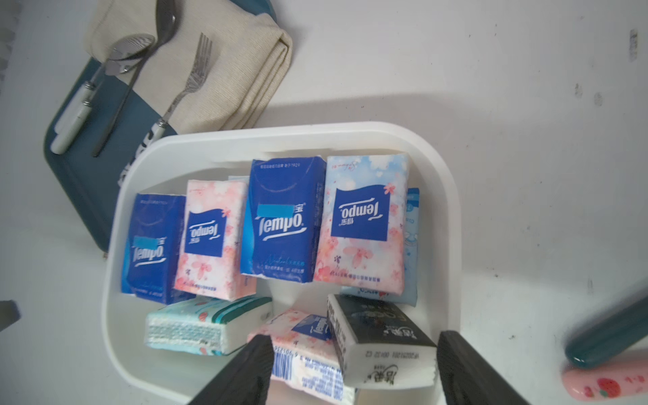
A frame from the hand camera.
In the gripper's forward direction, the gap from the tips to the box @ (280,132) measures eighty-seven millimetres.
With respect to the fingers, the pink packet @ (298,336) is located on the left.
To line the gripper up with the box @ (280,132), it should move forty millimetres left and sixty-four millimetres up.
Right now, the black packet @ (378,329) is twenty-seven millimetres from the gripper tips.
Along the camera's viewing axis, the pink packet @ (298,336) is one hundred forty-four millimetres out.
